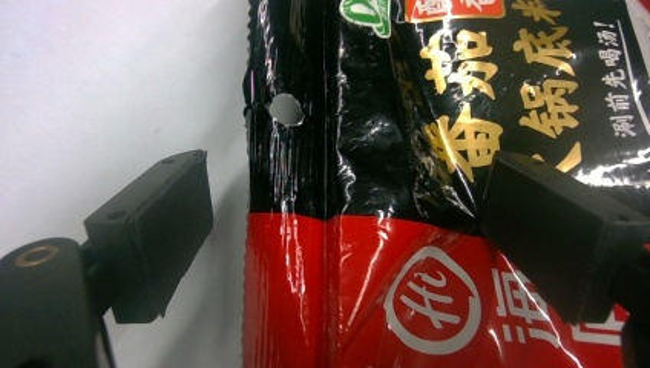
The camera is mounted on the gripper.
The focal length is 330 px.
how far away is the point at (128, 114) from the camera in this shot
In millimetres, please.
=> 112 millimetres
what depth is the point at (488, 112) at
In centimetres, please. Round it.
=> 10 centimetres
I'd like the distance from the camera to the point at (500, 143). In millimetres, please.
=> 99 millimetres
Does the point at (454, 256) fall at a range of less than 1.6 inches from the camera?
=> no
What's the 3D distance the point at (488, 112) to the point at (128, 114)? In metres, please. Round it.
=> 0.12 metres
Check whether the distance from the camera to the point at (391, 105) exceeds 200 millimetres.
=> no
